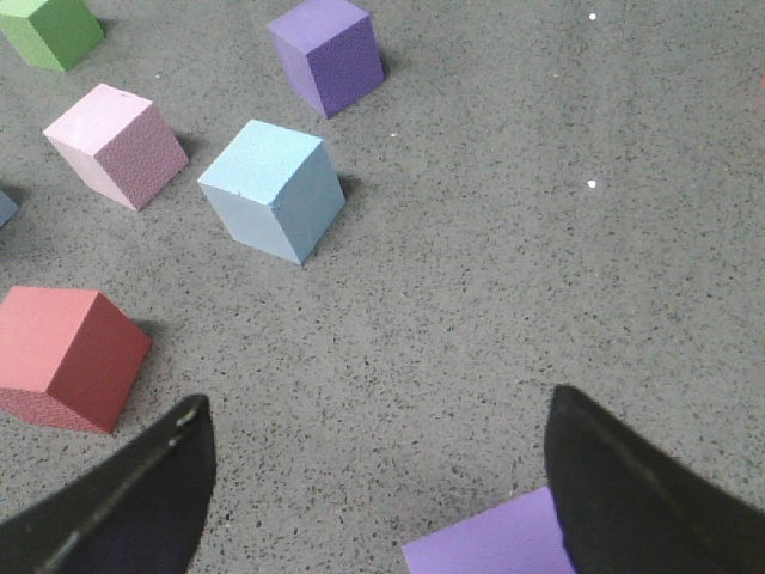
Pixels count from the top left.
Operator: In a photo editor, should I drag the light purple cube seen at (510, 538) left or right to bring it horizontally closer to the pink cube seen at (112, 136)?
A. right B. left
Robot: B.
Operator: If a laser pointer's dot moved from the light purple cube seen at (510, 538) to the pink cube seen at (112, 136) on a screen displaying this picture, would it travel left or right?
A. right B. left
Robot: B.
Operator: Imagine walking toward the camera from a point far beyond both objects along its line of sight. Which would you reach first, the light purple cube seen at (510, 538) or the pink cube seen at (112, 136)?
A. the pink cube B. the light purple cube
Robot: A.
